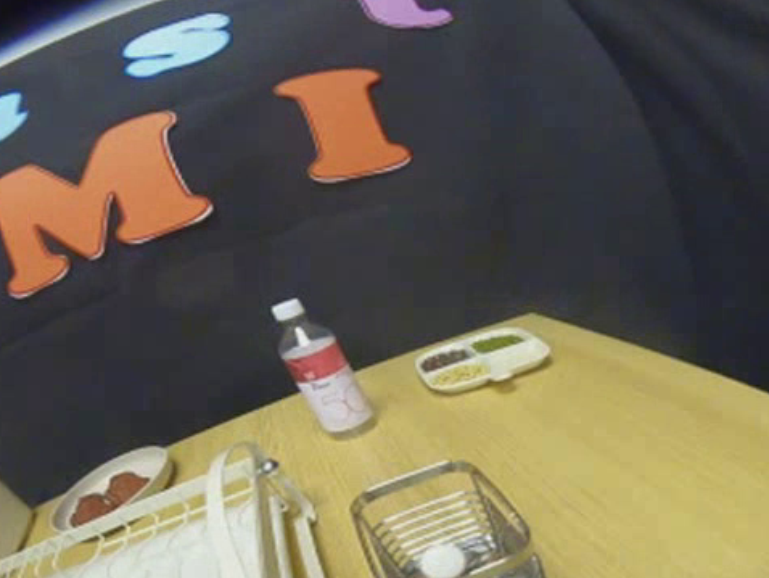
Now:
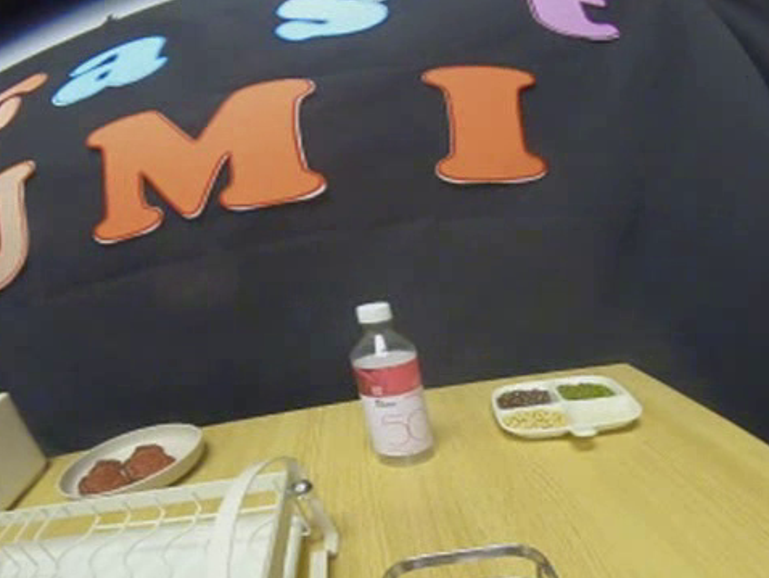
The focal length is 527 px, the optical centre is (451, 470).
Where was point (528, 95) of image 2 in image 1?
[377, 90]
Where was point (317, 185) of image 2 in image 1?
[204, 208]
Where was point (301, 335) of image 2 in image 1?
[228, 346]
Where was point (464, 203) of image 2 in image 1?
[343, 199]
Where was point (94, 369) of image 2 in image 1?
[45, 420]
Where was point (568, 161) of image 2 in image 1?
[429, 144]
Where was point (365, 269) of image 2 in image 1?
[270, 275]
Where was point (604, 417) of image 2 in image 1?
[517, 361]
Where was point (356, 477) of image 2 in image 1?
[314, 456]
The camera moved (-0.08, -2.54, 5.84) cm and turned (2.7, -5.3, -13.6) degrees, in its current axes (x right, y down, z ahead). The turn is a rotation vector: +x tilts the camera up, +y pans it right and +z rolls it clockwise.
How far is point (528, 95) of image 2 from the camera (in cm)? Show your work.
Same point in image 1: (377, 90)
Lens distortion: too large to triangulate
Depth ≈ 53.2 cm
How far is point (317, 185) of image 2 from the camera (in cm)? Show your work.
Same point in image 1: (204, 208)
Lens distortion: too large to triangulate
Depth ≈ 58.0 cm
